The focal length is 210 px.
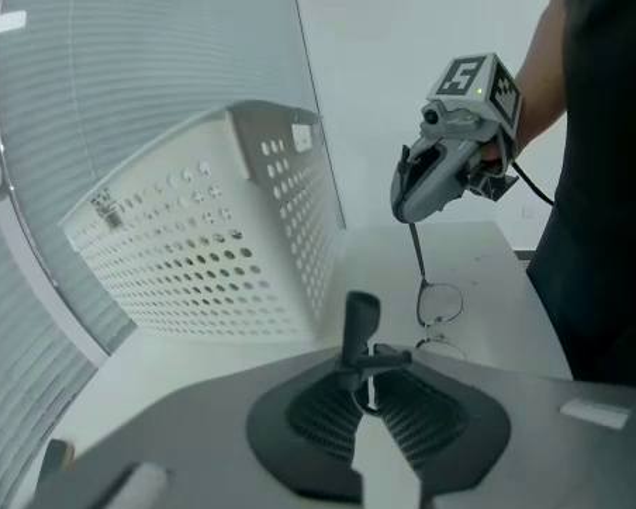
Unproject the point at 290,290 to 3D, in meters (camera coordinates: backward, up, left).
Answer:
(-0.182, -0.030, 0.023)

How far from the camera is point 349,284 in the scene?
0.937 ft

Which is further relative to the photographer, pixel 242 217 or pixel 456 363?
pixel 242 217

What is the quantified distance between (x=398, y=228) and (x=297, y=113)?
0.279 metres

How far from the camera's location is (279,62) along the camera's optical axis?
0.676 metres

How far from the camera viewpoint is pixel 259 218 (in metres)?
0.145

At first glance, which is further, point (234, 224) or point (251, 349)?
point (251, 349)

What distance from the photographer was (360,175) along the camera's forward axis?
3.589 ft

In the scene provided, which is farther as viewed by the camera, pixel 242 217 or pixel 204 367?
pixel 204 367

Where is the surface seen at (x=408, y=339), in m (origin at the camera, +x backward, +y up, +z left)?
(-0.188, -0.086, -0.086)

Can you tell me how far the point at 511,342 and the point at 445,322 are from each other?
0.069 meters

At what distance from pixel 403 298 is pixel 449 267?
8.3 centimetres

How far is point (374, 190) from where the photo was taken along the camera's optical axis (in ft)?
3.676

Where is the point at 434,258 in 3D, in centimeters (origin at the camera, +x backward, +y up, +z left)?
(-27.4, -0.6, -16.5)

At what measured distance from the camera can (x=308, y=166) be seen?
0.234m

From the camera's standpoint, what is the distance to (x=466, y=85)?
0.438 feet

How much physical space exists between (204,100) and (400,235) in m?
0.591

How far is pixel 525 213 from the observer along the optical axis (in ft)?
2.993

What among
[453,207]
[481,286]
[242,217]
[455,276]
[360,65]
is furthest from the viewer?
[453,207]

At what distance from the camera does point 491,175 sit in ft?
0.568

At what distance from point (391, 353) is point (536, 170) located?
1.448m

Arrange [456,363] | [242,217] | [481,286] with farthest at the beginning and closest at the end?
[481,286], [242,217], [456,363]

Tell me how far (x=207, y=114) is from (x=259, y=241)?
8.6 centimetres
